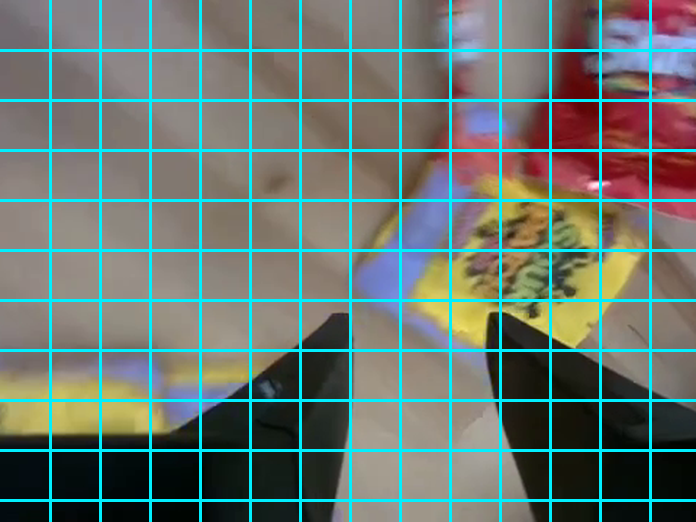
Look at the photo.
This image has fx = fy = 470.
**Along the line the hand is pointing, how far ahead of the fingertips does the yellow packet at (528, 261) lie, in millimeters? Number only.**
58

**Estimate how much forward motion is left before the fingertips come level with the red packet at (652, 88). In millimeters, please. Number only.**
48

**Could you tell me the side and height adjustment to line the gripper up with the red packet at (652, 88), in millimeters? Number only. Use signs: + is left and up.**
(-65, +55)

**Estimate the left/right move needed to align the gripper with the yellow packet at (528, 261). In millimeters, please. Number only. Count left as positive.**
-38

